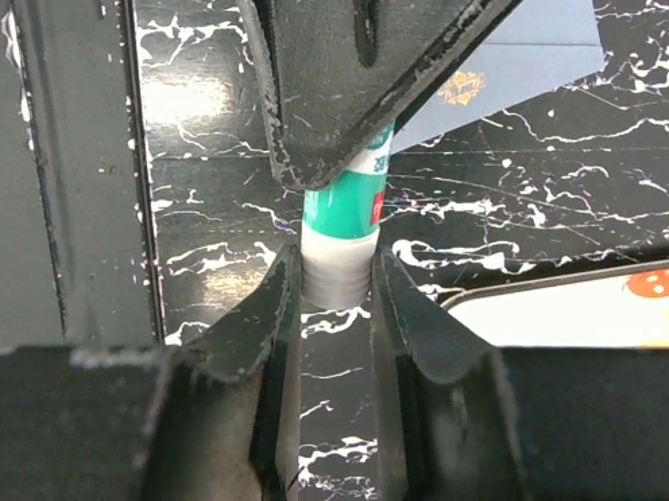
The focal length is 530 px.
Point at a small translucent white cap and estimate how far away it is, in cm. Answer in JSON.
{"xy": [337, 264], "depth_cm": 13.0}
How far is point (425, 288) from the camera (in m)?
0.414
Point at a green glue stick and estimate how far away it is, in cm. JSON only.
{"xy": [341, 212], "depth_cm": 12.4}
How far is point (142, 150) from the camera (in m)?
0.350
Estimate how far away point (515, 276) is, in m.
0.425
